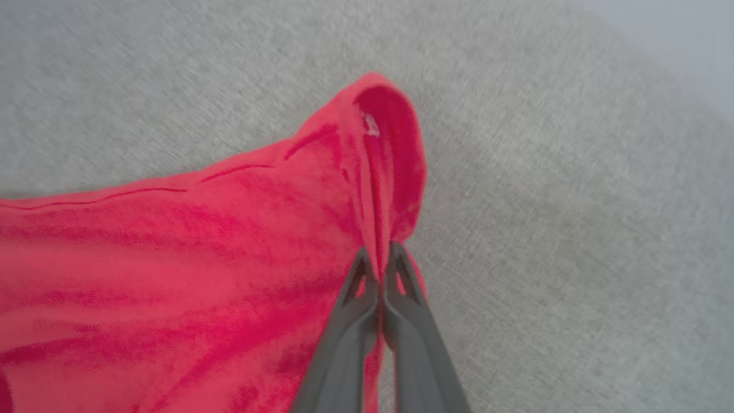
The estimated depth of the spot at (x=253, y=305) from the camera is 0.13 m.
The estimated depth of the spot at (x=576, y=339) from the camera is 0.14 m.
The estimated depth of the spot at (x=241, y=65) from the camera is 0.14 m.
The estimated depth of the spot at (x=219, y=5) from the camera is 0.15 m.
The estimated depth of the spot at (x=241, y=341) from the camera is 0.13 m.
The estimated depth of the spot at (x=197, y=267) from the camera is 0.13 m.
